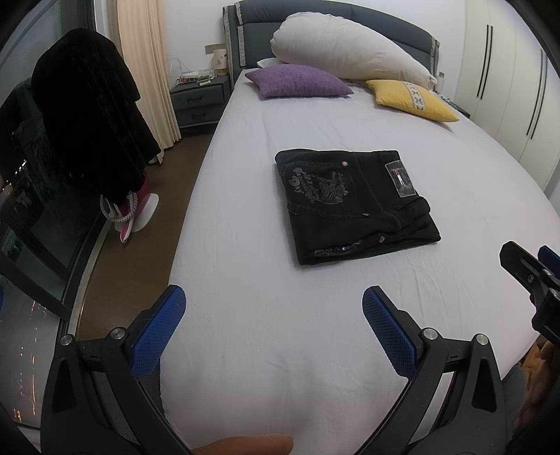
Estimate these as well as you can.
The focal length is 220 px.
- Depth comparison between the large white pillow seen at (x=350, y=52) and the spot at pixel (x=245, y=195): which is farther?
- The large white pillow seen at (x=350, y=52) sits farther back.
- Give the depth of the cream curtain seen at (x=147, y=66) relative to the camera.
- The camera is 883mm from the cream curtain seen at (x=147, y=66).
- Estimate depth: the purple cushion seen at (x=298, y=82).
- I'd say 670mm.
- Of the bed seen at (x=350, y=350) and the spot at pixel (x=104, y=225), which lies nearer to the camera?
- That's the bed seen at (x=350, y=350).
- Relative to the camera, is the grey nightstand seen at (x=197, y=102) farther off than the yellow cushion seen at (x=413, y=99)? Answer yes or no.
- yes
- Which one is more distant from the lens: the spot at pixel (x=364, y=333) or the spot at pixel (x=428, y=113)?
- My answer is the spot at pixel (x=428, y=113).
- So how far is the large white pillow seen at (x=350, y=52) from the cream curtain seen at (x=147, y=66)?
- I get 1222mm.
